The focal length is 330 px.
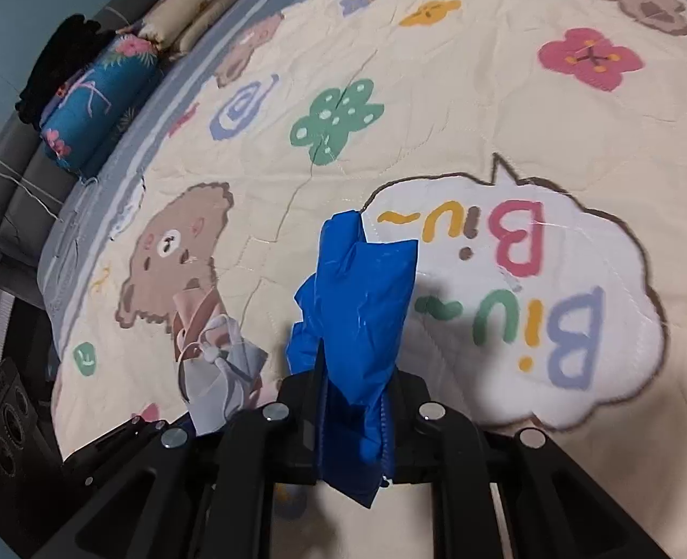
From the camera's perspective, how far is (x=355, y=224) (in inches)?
5.00

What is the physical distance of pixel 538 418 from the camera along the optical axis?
124 millimetres

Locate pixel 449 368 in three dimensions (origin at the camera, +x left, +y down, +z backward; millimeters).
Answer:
(-53, 45, -156)

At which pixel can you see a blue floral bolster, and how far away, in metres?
(98,97), 0.867 metres

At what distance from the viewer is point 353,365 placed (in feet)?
0.324

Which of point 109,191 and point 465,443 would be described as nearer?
point 465,443

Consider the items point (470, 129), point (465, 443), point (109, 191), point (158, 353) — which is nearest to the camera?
point (465, 443)

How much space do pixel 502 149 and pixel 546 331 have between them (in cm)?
11.5

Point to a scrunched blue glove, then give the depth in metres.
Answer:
(359, 302), 0.103 metres

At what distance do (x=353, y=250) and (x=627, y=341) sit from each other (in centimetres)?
13.2

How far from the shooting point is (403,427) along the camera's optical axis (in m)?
0.078

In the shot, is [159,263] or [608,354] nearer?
[608,354]

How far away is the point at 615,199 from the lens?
0.128m

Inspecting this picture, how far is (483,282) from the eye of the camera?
158 mm

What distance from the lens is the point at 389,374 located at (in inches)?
3.82

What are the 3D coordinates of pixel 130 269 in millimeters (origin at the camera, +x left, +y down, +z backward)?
(295, -10, -392)

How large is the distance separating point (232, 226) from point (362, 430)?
245 millimetres

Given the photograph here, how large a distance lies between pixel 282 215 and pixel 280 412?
0.662 ft

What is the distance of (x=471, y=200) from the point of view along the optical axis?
17.8cm
